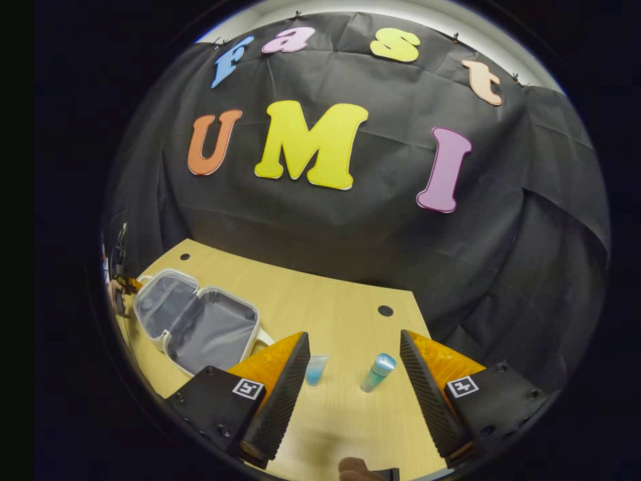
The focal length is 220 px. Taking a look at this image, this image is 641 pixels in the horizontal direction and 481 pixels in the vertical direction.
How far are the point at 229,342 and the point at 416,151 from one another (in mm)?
778

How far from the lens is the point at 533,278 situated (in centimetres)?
56.5

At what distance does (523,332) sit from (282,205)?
116.8 cm

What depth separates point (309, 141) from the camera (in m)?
0.637

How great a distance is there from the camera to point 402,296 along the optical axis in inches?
30.41

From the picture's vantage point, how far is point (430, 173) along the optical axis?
0.604 meters

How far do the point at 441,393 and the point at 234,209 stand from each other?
2.691 feet

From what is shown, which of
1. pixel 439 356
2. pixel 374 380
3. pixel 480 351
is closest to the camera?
pixel 439 356

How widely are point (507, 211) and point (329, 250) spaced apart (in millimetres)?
727

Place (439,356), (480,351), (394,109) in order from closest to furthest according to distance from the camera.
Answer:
(439,356) → (394,109) → (480,351)

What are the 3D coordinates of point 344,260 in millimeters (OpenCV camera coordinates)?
(85, 80, 773)

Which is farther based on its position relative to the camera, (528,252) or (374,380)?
(528,252)

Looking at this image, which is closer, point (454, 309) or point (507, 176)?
point (507, 176)

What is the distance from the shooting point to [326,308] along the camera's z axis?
2.127 feet

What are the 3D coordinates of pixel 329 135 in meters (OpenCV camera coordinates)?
(0.017, -0.377, 0.618)

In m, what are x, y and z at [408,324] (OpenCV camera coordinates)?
(0.281, 0.307, 0.621)

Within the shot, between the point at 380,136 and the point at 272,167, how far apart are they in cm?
36.2

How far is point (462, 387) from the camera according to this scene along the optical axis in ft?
0.172

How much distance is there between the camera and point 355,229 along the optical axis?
0.714 metres

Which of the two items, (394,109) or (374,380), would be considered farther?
(394,109)

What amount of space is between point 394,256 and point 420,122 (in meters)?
0.533

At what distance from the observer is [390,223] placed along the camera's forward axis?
690 mm

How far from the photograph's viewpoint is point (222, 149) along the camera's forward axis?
0.702 meters
